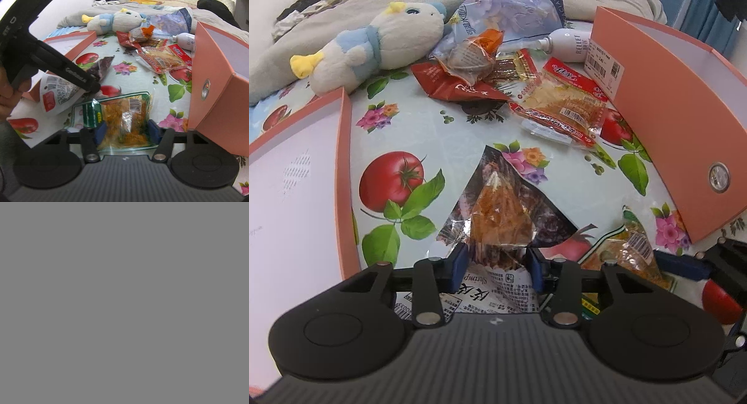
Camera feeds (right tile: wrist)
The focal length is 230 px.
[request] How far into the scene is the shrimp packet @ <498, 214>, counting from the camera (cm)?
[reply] It's 14.5 cm away.
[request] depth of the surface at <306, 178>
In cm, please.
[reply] It's 20.1 cm away.
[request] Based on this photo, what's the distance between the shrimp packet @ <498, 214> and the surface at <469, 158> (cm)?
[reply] Around 9.2 cm, point to point.
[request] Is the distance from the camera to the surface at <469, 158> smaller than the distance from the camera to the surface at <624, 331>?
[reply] No.
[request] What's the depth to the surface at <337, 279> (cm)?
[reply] I'd say 15.1 cm.
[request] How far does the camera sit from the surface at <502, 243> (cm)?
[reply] About 13.8 cm.
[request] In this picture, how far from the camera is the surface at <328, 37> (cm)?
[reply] Estimated at 29.2 cm.
